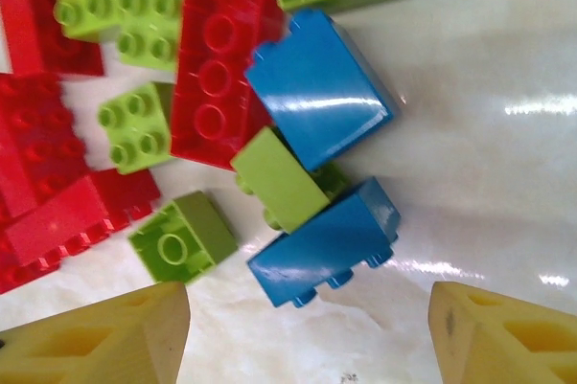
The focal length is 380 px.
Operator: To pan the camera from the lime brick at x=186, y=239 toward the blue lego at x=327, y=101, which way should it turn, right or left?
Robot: right
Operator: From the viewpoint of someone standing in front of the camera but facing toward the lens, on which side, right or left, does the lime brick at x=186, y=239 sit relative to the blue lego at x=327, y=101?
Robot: right
